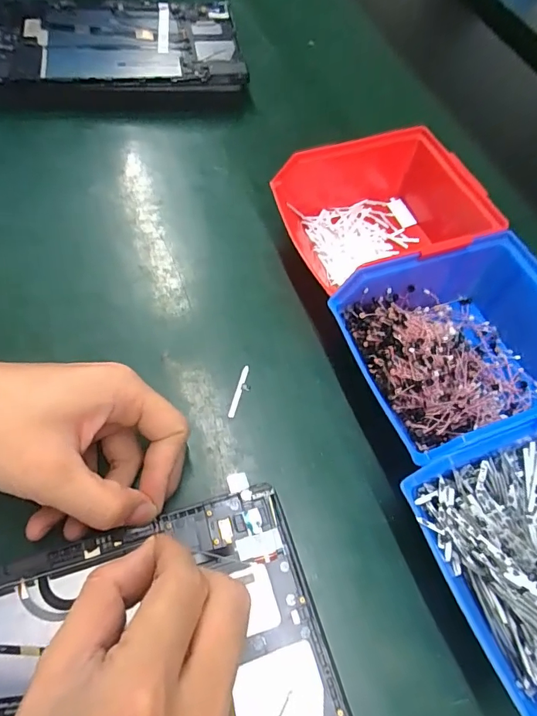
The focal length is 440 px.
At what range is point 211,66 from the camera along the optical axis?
0.433 m

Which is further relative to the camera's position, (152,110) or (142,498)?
(152,110)

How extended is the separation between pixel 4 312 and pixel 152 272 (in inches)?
4.24

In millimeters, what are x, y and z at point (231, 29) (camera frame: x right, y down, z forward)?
(-40, -357, 478)

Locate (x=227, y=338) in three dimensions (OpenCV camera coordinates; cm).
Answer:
(-3.0, -1.4, 31.9)

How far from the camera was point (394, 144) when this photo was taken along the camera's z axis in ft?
1.154

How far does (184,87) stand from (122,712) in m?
0.478

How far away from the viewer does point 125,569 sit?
0.637 ft

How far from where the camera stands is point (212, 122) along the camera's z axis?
437 millimetres

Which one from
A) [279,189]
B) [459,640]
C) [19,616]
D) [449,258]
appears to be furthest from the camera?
[279,189]

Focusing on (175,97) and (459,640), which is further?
(175,97)

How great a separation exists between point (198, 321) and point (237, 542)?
0.158m

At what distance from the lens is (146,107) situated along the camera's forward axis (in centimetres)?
43.2

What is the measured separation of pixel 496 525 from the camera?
0.241 meters

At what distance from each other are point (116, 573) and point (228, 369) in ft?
0.485

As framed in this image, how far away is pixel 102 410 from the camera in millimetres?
214

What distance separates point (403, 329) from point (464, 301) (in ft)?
0.316

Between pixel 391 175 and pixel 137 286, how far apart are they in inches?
9.40

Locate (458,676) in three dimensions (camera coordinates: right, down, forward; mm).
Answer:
(98, 165, 234)

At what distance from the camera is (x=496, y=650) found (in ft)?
0.725

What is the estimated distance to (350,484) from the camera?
27.5cm

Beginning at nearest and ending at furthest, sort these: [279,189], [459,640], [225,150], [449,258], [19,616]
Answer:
[19,616] < [459,640] < [449,258] < [279,189] < [225,150]

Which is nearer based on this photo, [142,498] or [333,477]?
[142,498]
